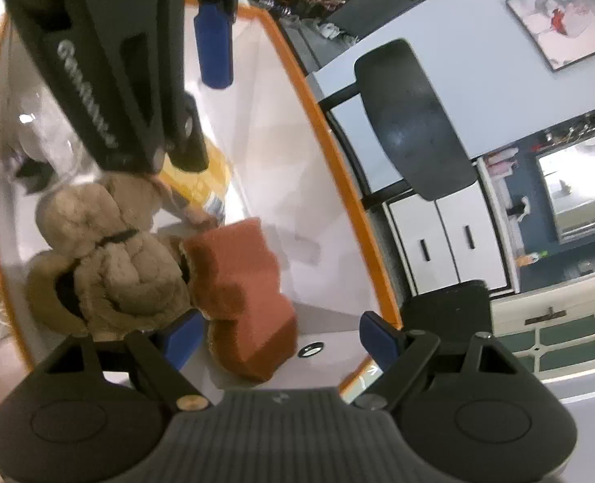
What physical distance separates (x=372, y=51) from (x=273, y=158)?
60.8cm

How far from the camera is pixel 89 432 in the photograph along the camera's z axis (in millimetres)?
39

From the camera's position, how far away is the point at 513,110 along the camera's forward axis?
113.0cm

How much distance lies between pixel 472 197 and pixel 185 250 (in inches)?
66.13

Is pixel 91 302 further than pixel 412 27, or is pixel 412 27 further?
pixel 412 27

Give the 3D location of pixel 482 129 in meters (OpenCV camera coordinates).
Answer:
(0.964, -0.574, 1.277)

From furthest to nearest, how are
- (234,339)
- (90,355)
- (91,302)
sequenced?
1. (234,339)
2. (91,302)
3. (90,355)

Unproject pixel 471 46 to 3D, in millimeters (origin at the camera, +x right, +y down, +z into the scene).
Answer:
(928, -1017, 1146)

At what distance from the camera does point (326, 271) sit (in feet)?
0.78

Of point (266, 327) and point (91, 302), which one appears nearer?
point (91, 302)

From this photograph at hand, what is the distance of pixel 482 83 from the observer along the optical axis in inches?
46.78

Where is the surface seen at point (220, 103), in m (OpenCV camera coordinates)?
(-0.072, -0.132, 0.260)

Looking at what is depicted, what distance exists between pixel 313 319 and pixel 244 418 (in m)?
0.21

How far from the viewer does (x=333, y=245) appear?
228mm

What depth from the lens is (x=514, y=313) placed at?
1345 mm

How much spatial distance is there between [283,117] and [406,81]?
572 mm

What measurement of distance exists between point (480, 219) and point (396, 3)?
2.38 meters

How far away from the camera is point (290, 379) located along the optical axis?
0.684 feet

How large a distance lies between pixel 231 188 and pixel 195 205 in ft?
0.23

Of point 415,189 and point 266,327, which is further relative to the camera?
point 415,189

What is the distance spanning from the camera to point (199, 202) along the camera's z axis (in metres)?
0.21

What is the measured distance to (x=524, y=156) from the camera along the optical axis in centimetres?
152.5

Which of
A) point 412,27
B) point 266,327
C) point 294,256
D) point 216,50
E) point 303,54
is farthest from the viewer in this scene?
point 303,54
